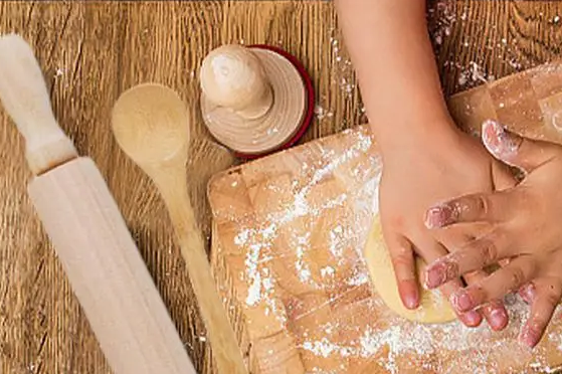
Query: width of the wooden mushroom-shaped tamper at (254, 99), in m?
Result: My estimate is 0.069m.
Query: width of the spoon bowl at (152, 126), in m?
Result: My estimate is 0.050m.
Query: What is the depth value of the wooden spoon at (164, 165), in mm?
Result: The camera is 931mm from the wooden spoon at (164, 165).
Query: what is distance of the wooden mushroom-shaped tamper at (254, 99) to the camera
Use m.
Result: 0.890m from the camera.
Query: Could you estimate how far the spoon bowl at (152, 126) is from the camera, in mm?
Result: Roughly 935mm from the viewpoint.
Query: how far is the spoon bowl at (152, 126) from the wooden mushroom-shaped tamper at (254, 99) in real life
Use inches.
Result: That's roughly 3.3in.
